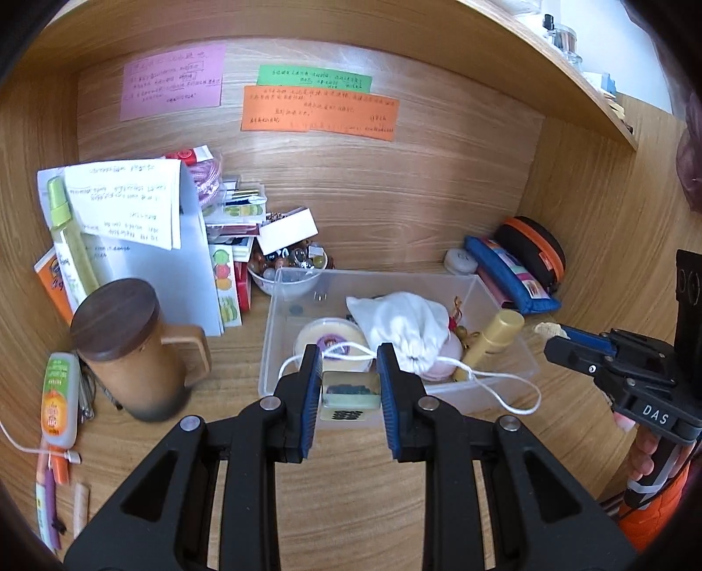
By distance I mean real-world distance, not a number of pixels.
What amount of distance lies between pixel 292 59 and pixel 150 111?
193 mm

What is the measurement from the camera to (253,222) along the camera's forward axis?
25.5 cm

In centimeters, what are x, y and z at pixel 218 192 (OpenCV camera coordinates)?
(-14.1, -9.8, 25.0)

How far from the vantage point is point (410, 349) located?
206 millimetres

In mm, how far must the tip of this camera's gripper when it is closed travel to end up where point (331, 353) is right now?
95

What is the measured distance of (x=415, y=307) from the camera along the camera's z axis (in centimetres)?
24.5

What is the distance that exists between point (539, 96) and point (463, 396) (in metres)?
0.430

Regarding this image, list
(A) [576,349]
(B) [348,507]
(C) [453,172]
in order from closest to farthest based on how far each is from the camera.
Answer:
(A) [576,349] → (B) [348,507] → (C) [453,172]

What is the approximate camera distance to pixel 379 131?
1.096 feet

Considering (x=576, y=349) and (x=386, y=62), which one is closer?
(x=576, y=349)

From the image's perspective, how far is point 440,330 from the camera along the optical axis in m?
0.223

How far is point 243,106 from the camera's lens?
0.263m

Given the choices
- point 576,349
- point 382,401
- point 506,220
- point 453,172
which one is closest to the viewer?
point 382,401

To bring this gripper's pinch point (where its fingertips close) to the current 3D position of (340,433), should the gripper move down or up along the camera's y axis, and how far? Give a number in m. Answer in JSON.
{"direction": "down", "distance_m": 0.105}

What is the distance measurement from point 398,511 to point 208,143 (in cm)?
44.9

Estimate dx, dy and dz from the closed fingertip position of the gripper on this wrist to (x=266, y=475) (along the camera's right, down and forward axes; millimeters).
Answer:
(-20, 11, -80)

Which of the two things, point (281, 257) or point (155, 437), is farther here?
point (281, 257)

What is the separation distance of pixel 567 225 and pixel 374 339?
431 millimetres

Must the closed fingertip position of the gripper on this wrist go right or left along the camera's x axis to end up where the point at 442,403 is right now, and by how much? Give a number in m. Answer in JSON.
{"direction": "right", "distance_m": 0.029}

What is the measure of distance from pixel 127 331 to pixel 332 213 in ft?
1.041

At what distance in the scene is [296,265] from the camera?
33.0 centimetres

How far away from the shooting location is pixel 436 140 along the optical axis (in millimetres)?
362

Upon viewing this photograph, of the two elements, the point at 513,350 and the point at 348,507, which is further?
the point at 513,350

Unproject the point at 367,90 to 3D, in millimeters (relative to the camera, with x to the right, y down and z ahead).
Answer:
(22, -257, 291)

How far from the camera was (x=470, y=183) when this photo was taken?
1.390ft

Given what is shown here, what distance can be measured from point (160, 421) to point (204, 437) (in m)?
0.206

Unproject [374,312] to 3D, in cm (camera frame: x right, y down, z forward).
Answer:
(2.1, 2.4, 23.7)
